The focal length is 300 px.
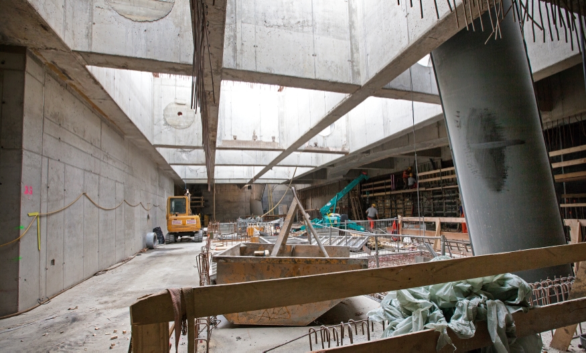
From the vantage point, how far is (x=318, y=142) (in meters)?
14.4

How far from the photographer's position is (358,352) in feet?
6.86

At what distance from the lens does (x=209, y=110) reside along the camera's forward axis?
8.59 meters

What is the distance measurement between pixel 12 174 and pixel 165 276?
174 inches

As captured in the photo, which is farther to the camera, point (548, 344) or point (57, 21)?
point (57, 21)

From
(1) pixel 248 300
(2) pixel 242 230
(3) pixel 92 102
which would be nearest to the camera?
(1) pixel 248 300

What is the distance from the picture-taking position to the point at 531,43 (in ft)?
21.9

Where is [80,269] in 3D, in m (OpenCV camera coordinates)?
(-5.64, 2.47, 7.82)

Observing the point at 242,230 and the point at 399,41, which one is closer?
the point at 399,41

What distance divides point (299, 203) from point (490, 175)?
361cm

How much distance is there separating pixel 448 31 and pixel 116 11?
6247mm

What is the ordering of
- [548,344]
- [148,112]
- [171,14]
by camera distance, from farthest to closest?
[148,112] > [171,14] > [548,344]

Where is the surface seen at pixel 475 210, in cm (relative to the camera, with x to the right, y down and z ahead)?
(315, 59, 508)

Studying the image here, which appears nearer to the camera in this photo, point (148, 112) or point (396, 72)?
point (396, 72)

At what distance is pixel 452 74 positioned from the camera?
5.38m

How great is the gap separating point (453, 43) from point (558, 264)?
14.1 ft

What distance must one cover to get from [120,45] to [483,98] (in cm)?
673

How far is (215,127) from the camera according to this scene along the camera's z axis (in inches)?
406

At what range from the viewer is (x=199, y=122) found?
1241 cm

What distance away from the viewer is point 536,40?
6418mm

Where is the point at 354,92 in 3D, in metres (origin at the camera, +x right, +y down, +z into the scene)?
(1.56, -2.12, 7.46)

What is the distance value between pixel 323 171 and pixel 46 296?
79.0 feet

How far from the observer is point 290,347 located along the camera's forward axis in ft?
13.4
